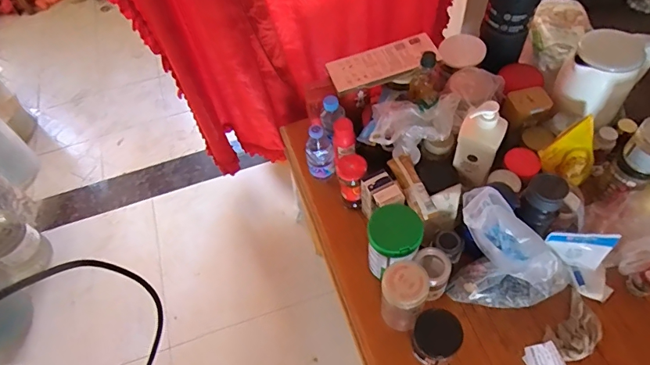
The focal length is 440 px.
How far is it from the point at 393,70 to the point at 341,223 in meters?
0.373

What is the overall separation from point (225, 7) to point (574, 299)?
1.055 meters

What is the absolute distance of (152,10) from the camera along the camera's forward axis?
1.178 meters

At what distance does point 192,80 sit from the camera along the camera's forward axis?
4.445 ft

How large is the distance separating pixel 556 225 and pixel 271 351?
2.977ft

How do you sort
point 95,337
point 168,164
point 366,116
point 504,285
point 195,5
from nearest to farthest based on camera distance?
point 504,285
point 366,116
point 195,5
point 95,337
point 168,164

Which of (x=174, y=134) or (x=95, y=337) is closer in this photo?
(x=95, y=337)

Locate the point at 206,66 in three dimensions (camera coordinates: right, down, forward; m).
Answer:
(-0.351, -0.345, 1.317)

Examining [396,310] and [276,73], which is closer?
[396,310]

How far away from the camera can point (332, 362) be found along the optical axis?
130.9 cm

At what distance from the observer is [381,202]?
2.897ft

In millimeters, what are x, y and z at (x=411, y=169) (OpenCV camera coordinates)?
(179, -28, 911)

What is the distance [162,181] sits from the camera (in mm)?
1743

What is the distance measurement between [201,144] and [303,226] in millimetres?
580

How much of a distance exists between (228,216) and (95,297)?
52.1cm

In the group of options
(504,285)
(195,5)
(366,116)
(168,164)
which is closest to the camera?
(504,285)

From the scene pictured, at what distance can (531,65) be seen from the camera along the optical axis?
108.1 centimetres

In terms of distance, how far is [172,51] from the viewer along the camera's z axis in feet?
4.186

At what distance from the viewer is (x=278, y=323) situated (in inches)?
54.61

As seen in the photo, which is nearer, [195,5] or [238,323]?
[195,5]

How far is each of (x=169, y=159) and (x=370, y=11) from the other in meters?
1.010

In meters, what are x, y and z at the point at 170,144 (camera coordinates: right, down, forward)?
(-0.638, -0.155, 1.840)

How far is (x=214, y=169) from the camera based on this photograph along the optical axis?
176.9 cm
